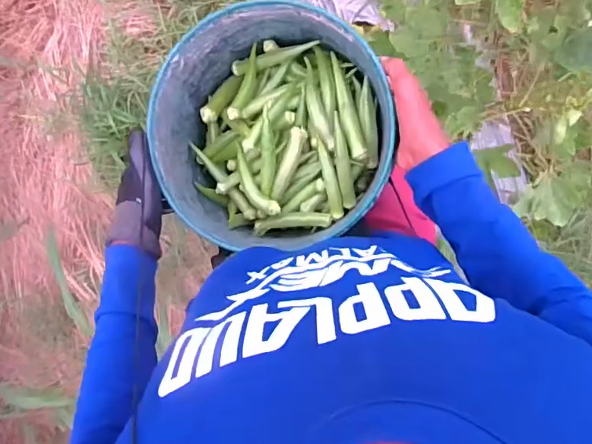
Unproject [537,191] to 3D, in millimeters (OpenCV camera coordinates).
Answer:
(416, -52, 834)

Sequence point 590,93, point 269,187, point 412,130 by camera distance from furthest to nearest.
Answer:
point 590,93
point 269,187
point 412,130

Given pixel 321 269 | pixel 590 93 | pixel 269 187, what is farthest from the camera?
pixel 590 93

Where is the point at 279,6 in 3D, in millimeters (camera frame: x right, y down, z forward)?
(-19, -249, 555)

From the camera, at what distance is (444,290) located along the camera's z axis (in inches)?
12.16

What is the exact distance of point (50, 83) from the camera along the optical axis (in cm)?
142.0

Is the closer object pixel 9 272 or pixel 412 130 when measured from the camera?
pixel 412 130

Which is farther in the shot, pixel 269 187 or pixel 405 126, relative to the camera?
pixel 269 187

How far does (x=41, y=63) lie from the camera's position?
1.407 metres

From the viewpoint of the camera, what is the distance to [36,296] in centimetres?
150.0

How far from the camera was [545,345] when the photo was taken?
0.897ft

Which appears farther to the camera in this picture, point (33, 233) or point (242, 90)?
point (33, 233)

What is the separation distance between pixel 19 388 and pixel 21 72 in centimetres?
97.5

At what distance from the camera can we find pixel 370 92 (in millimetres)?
607

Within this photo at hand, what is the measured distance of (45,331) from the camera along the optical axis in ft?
4.926

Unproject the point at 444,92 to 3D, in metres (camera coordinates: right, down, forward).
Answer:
(0.259, -0.226, 0.841)

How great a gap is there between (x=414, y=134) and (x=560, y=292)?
0.202 m

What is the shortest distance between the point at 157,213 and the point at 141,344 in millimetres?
150

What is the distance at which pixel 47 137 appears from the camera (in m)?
1.478

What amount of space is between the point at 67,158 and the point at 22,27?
0.406 meters

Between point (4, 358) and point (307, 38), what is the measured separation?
4.700ft

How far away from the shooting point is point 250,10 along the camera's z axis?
56.1 centimetres

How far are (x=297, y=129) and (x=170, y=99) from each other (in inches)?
6.42
